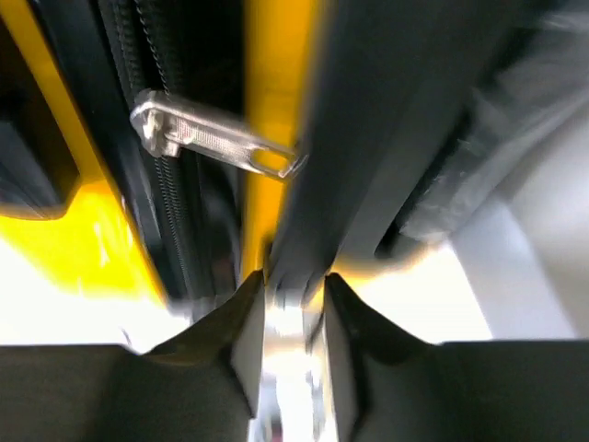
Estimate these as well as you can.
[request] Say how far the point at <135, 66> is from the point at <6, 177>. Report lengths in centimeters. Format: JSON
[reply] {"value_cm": 5.5}
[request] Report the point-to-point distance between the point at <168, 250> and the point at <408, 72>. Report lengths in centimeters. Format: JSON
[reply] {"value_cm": 11.8}
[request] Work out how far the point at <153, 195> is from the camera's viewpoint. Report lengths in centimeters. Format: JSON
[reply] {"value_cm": 12.9}
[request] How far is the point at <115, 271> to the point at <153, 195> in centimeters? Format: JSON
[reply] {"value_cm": 6.6}
